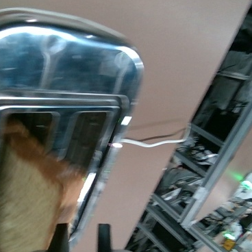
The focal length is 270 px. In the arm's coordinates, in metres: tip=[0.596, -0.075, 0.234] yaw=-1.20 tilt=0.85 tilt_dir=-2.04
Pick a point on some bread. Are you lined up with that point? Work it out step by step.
Bread: at (27, 206)
Where the gripper would land if lowered vertically: (68, 219)
Offset right in the picture ~ -0.018 m
Offset up in the picture ~ 0.005 m
Picture right, in the arm's axes = (cos(yaw), sin(yaw)) = (cos(-1.20), sin(-1.20)) = (0.362, -0.932)
Picture up, in the arm's axes = (-sin(yaw), cos(yaw)) = (0.932, 0.362)
Move = offset right * picture right + offset up * picture up = -0.018 * (0.362, -0.932) + 0.005 * (0.932, 0.362) = (-0.002, 0.019) m
New position = tip + move = (0.596, -0.075) + (-0.002, 0.019) = (0.594, -0.056) m
Distance to move = sqrt((-0.002)**2 + 0.019**2) = 0.019 m
Lined up (within 0.02 m)? 0.019 < 0.02, so yes
